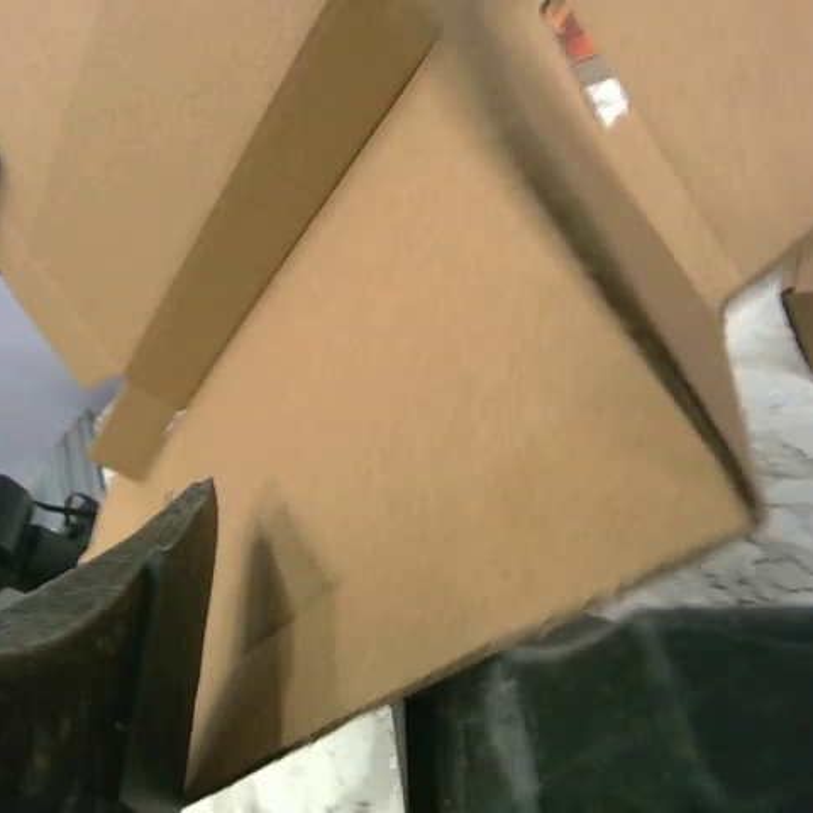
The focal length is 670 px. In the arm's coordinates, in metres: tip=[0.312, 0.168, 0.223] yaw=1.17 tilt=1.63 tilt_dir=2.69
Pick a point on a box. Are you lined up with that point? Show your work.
Box: at (173, 139)
Going straight down, the gripper lands at: (294, 491)
Error right in the picture ≈ -0.007 m
Error up in the picture ≈ 0.107 m
Picture right, in the arm's axes = (cos(yaw), sin(yaw)) = (cos(1.17), sin(1.17)) = (0.390, 0.921)
Picture up, in the arm's axes = (-sin(yaw), cos(yaw)) = (-0.921, 0.390)
Move = error right · picture right + error up · picture up = -0.007 · (0.390, 0.921) + 0.107 · (-0.921, 0.390) = (-0.101, 0.035) m
Goal = tip + move = (0.312, 0.168) + (-0.101, 0.035) = (0.211, 0.203) m
Distance to move = √((-0.101)² + 0.035²) = 0.107 m
Lined up (within 0.02 m)? 0.107 ≥ 0.02, so no
